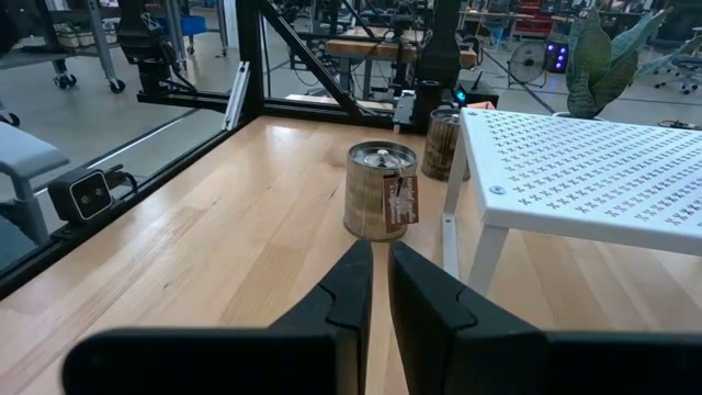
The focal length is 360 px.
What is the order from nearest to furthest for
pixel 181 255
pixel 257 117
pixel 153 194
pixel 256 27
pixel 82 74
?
pixel 181 255
pixel 153 194
pixel 256 27
pixel 257 117
pixel 82 74

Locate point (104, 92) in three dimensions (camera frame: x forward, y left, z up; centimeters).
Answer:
(349.9, 242.5, 102.3)

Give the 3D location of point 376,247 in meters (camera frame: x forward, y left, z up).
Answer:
(0.390, -0.030, -0.056)

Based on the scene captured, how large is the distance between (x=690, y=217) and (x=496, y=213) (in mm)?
113

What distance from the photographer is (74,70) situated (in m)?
4.056

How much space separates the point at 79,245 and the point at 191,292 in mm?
153

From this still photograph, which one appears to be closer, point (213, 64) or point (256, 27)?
point (256, 27)

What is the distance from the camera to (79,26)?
3.324m

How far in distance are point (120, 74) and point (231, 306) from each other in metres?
4.235

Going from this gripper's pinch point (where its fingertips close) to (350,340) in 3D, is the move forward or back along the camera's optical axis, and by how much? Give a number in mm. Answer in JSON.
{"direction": "back", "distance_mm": 57}

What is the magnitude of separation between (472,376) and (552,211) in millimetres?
186

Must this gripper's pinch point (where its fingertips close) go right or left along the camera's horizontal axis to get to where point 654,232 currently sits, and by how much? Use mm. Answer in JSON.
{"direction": "right", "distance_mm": 158}

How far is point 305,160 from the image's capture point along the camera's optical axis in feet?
1.882

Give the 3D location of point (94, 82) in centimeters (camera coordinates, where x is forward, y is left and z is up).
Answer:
(377.6, 272.3, 121.0)

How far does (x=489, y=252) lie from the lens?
226mm

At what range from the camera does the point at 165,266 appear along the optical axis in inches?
13.68

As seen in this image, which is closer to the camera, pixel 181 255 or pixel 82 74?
pixel 181 255

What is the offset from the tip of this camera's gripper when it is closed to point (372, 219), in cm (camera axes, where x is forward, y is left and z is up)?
(27.6, -1.4, -0.7)

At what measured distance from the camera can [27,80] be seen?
3670mm

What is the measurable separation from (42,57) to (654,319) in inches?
165.45

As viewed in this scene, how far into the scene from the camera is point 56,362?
0.255 metres

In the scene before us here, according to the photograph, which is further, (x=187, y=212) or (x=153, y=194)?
(x=153, y=194)

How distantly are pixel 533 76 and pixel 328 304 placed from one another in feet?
14.886

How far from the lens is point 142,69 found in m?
0.766

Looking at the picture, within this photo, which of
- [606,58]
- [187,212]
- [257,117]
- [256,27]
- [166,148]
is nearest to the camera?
[187,212]

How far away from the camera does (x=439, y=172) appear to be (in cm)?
53.2

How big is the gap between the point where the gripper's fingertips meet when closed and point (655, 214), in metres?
0.198
